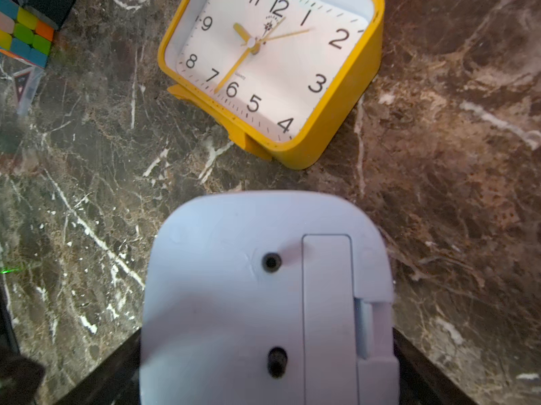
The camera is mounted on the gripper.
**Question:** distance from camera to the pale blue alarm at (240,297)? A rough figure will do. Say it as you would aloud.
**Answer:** Eight centimetres

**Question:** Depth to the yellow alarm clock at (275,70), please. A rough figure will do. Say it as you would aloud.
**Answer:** Sixteen centimetres

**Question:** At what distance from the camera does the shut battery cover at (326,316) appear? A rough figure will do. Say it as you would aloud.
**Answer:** Eight centimetres

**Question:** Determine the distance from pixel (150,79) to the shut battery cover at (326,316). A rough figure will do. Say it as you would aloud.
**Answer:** Twenty-seven centimetres

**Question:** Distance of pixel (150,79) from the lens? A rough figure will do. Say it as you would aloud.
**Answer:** Twenty-four centimetres

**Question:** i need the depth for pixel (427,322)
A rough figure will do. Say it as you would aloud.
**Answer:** Fourteen centimetres

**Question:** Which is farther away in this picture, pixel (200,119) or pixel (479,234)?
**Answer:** Pixel (200,119)

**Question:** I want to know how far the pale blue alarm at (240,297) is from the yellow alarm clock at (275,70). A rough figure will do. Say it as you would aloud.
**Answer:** Fourteen centimetres

